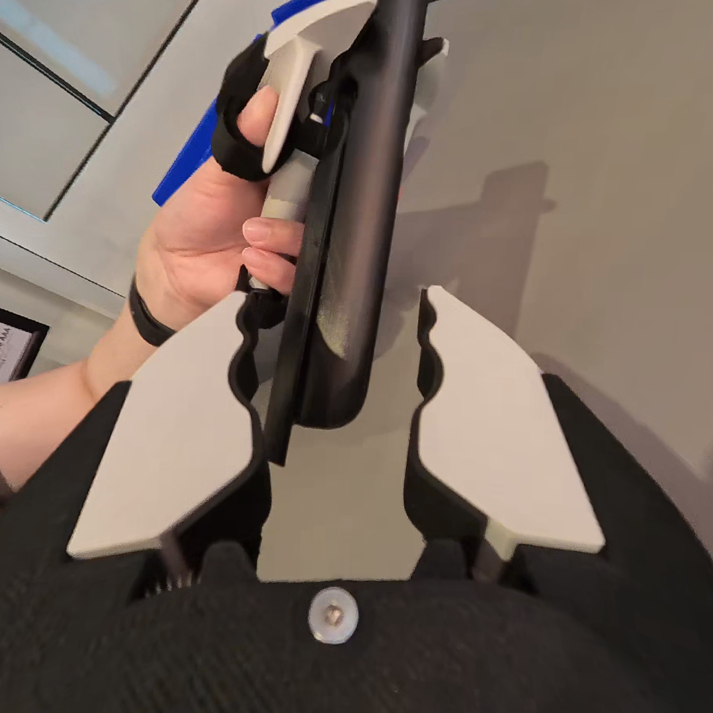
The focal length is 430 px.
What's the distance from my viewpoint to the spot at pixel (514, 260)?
approximately 26 cm
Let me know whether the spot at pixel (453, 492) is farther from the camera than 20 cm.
no
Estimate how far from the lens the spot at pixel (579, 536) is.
approximately 7 cm
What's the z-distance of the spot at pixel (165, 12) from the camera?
approximately 219 cm
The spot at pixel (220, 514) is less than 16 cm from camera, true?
yes
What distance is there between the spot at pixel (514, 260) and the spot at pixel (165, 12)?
approximately 296 cm
